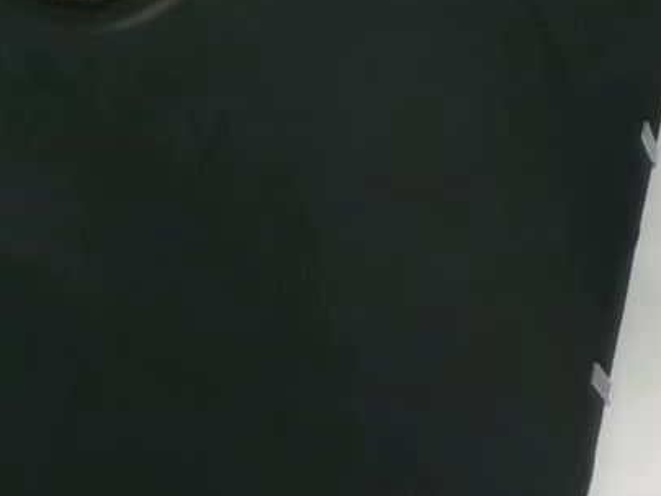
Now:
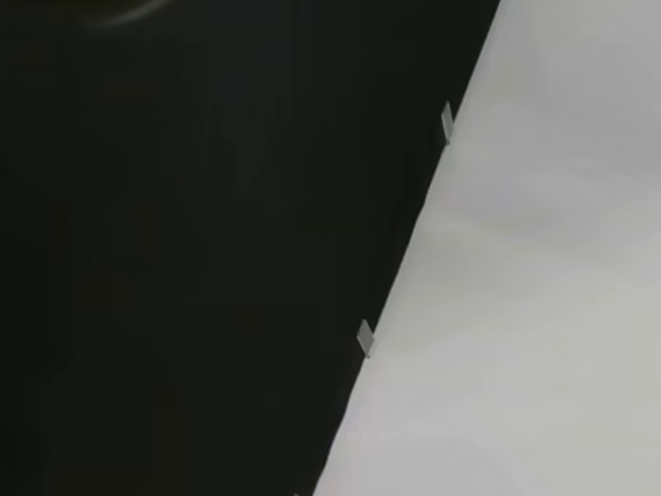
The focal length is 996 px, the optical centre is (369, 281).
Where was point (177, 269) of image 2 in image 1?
[384, 332]
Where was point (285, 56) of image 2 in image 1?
[460, 100]
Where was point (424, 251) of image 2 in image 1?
[649, 282]
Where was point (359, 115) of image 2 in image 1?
[549, 149]
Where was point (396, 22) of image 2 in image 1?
[573, 48]
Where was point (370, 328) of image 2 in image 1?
[604, 371]
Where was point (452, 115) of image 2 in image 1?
[653, 135]
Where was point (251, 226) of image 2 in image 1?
[454, 279]
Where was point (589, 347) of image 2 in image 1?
out of view
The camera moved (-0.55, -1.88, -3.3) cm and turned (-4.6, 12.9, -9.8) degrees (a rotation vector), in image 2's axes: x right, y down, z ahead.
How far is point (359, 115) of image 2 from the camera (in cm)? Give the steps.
Match in image 1: (549, 149)
Lens distortion: small
With the camera's turn undone = (549, 149) rotated by (4.6, -12.9, 9.8) degrees = (351, 83)
Shift in y = 83 − 115 = -32 px
Pixels from centre = 83 − 281 = -198 px
Depth = (focal length × move down − pixels from centre × move ahead) / shift = (996 × (-1.88) − (-198) × (-3.3)) / (-32) = (-1872.48 − 653.4) / (-32) = -2525.88 / (-32) = 78.9 cm
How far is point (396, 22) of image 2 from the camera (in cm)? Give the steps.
Match in image 1: (573, 48)
Lens distortion: small
With the camera's turn undone = (573, 48) rotated by (4.6, -12.9, 9.8) degrees = (392, -12)
Shift in y = -12 − 22 = -34 px
Pixels from centre = -12 − 281 = -293 px
Depth = (focal length × move down − pixels from centre × move ahead) / shift = (996 × (-1.88) − (-293) × (-3.3)) / (-34) = (-1872.48 − 966.9) / (-34) = -2839.38 / (-34) = 83.5 cm
